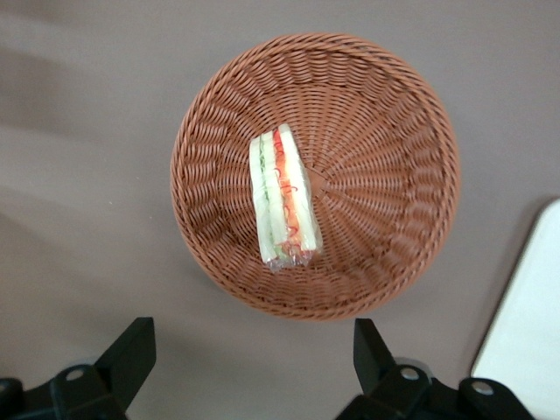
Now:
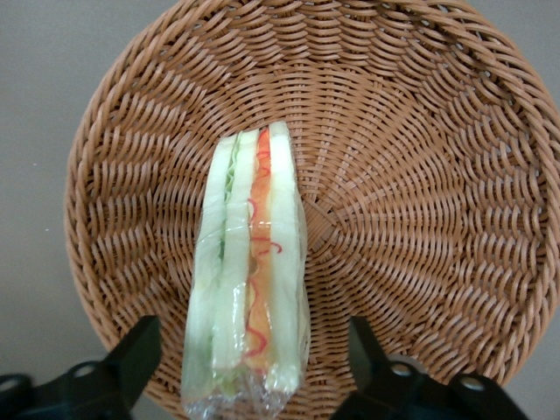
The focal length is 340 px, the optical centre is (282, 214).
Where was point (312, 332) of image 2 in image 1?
[326, 249]
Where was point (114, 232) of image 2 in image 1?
[198, 205]
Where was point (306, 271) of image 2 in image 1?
[315, 209]
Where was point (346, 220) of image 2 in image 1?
[333, 174]
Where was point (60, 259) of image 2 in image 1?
[162, 234]
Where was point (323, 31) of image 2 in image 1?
[299, 68]
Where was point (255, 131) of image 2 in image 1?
[270, 132]
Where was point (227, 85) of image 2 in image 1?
[248, 108]
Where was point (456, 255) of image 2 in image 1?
[404, 184]
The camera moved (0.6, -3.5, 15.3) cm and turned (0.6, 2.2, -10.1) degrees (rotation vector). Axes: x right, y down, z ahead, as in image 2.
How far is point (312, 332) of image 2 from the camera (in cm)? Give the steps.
In image 1: (326, 249)
Lens distortion: small
Corrected for the turn = (326, 249) rotated by (-0.6, -2.2, 10.1) degrees = (306, 258)
Parallax in y = 258 - 332 = -74 px
Pixels from centre = 258 - 214 = 44 px
Depth = (focal length * move down - pixels from centre * move ahead) / parallax = (340 * (-3.5) - 44 * 15.3) / (-74) = (-1190 - 673.2) / (-74) = -1863.2 / (-74) = 25.2 cm
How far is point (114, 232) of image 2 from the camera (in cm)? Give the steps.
In image 1: (198, 205)
Lens distortion: small
Corrected for the turn = (198, 205) rotated by (-0.6, -2.2, 10.1) degrees = (187, 193)
Parallax in x = 187 - 114 = 73 px
Pixels from centre = 187 - 282 = -95 px
Depth = (focal length * move right - pixels from centre * move ahead) / parallax = (340 * 0.6 - (-95) * 15.3) / 73 = (204 - (-1453.5)) / 73 = 1657.5 / 73 = 22.7 cm
